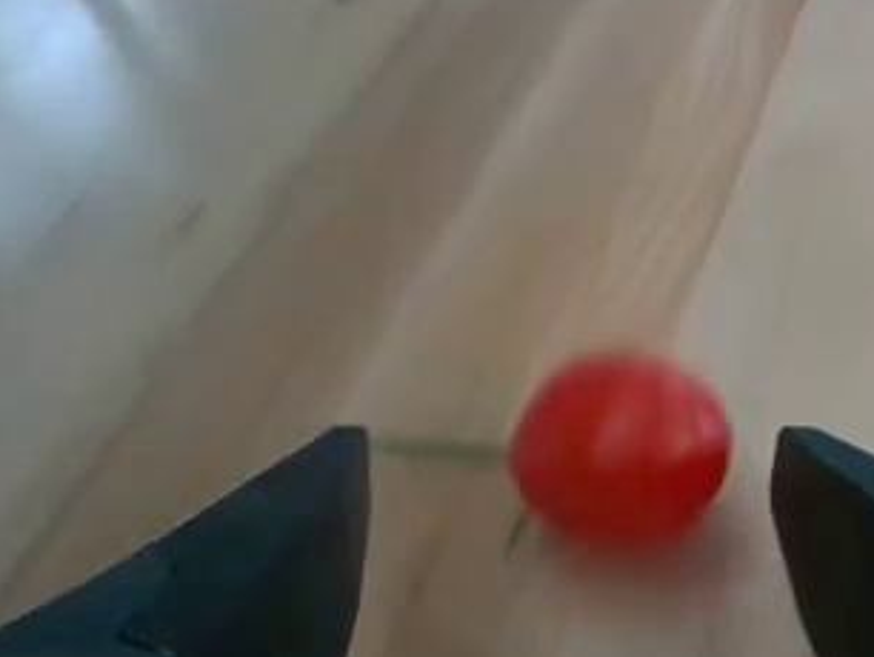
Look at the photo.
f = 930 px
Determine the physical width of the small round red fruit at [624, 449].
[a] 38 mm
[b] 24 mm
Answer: b
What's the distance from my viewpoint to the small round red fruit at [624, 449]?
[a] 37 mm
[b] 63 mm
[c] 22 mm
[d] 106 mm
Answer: d
